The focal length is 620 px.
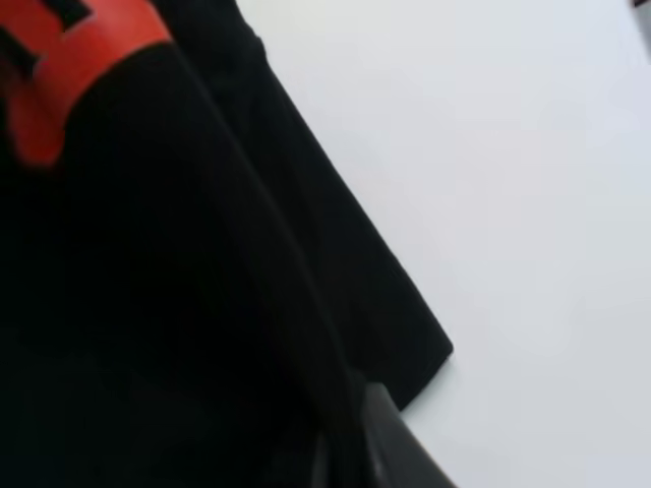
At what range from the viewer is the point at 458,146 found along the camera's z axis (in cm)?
23.0

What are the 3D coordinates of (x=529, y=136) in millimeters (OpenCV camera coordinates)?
(80, -43, 248)

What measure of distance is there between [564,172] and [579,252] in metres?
0.033

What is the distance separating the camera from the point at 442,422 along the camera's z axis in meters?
0.216

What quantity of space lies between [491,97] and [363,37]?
59 millimetres

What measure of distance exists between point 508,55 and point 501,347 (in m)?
0.114

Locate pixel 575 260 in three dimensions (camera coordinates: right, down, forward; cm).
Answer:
(9.9, 0.6, 25.1)

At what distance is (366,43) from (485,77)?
54 mm

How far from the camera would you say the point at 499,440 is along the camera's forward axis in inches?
8.88

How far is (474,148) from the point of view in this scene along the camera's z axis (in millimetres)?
234

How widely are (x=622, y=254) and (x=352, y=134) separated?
136 mm

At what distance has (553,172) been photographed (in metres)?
0.252

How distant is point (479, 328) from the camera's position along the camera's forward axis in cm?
22.6

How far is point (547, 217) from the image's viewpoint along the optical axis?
0.811ft

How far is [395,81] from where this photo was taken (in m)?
0.219

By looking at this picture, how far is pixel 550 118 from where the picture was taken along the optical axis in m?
0.256

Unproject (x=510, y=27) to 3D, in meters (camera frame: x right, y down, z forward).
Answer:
(0.073, -0.087, 0.250)

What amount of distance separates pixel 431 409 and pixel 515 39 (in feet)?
0.488
